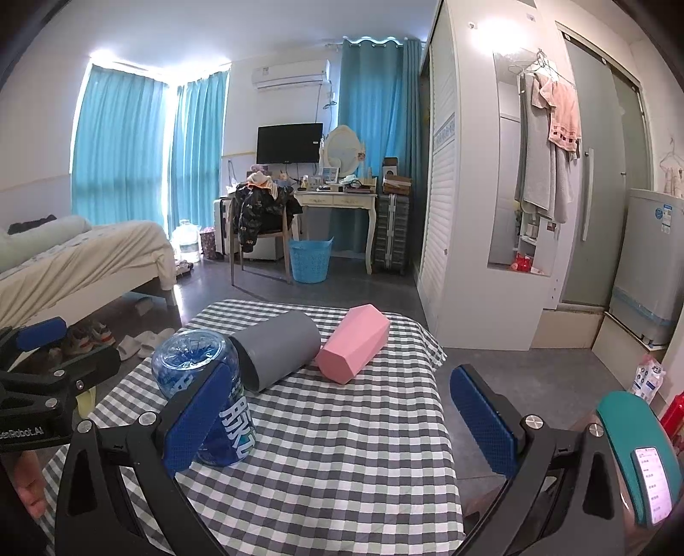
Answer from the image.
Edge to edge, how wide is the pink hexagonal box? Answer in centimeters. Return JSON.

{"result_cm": 5.6}

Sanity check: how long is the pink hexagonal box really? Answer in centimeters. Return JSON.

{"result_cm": 10.9}

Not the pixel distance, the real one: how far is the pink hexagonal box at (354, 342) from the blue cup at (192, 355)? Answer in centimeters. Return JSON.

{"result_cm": 18.1}

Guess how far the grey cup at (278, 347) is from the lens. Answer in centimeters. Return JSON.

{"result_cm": 27.2}

